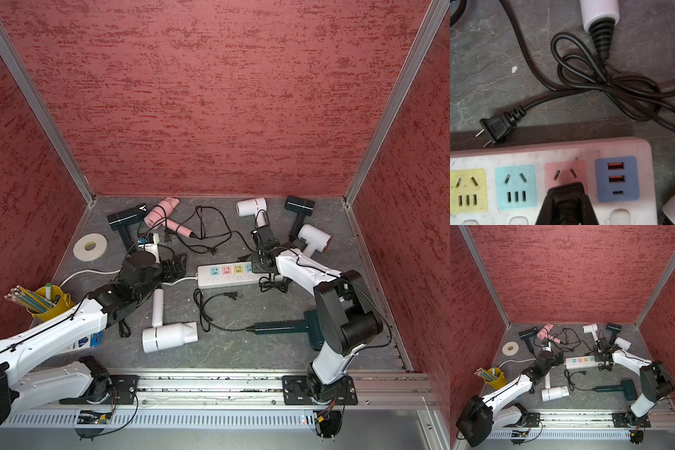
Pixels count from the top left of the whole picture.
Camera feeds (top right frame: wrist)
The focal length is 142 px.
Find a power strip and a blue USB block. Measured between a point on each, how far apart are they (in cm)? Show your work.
Power strip: at (509, 156), depth ≈ 12.0 cm
Blue USB block: at (615, 178), depth ≈ 11.8 cm
Difference in the image plane ≈ 9.1 cm
Depth difference = 12.0 - 11.8 = 0.2 cm
Distance = sqrt(difference in the image plane^2 + depth difference^2) = sqrt(9.1^2 + 0.2^2) = 9.1 cm
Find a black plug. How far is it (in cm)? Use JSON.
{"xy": [566, 208], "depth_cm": 8.0}
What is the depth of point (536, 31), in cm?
15.2
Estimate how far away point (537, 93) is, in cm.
15.1
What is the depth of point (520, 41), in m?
0.147
